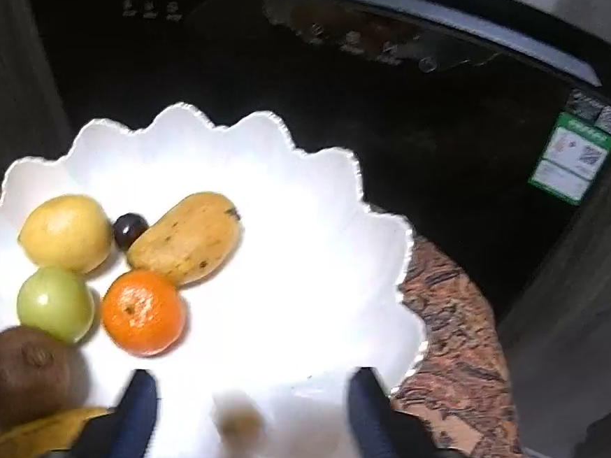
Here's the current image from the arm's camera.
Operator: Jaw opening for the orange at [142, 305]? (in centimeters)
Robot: 5
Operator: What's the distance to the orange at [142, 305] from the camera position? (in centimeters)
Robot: 22
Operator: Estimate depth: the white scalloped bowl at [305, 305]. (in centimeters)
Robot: 25
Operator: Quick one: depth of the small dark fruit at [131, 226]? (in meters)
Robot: 0.27
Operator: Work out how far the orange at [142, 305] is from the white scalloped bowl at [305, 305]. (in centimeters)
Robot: 9
